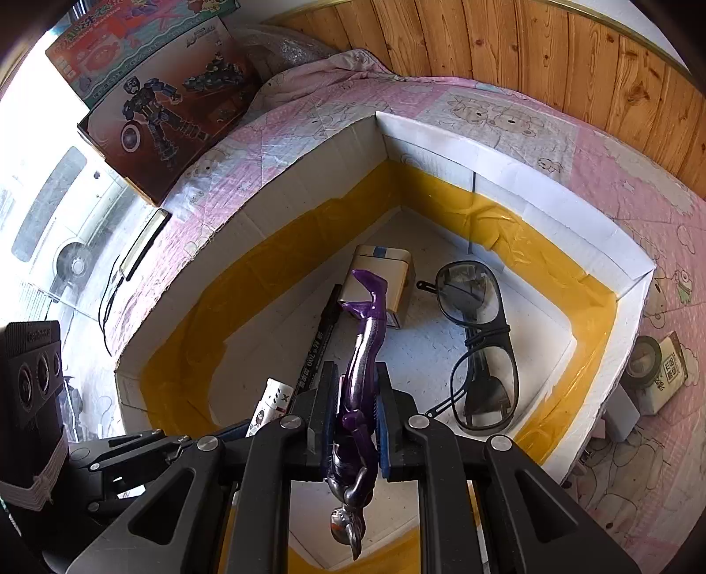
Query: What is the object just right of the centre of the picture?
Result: A pair of black-framed glasses
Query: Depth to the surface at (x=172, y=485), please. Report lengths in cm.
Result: 4.6 cm
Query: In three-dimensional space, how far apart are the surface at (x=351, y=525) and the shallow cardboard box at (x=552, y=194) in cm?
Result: 18.8 cm
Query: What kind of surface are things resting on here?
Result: A pink patterned cloth
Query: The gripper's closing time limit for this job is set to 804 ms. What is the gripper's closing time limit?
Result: 804 ms
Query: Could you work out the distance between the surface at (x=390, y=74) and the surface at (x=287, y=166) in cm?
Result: 50.4 cm
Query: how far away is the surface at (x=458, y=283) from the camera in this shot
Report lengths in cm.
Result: 22.0 cm
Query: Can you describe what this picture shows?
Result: A gripper holds a shiny purple figure upside down over an open white box with yellow tape inside, which also contains glasses, a small tin and pens.
